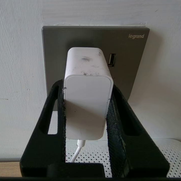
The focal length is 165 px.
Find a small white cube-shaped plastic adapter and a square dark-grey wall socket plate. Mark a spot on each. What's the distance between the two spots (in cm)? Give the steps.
Small white cube-shaped plastic adapter: at (87, 100), depth ≈ 10.3 cm
Square dark-grey wall socket plate: at (130, 60), depth ≈ 14.4 cm
Gap in the image plane ≈ 5.4 cm
Depth gap = 14.4 - 10.3 = 4.1 cm
Straight-line distance = sqrt(gap in the image plane^2 + depth gap^2) = sqrt(5.4^2 + 4.1^2) = 6.8 cm
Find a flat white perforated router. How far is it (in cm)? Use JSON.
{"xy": [172, 156], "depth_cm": 20.1}
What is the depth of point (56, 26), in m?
0.128
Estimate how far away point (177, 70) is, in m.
0.161
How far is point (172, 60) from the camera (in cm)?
15.5
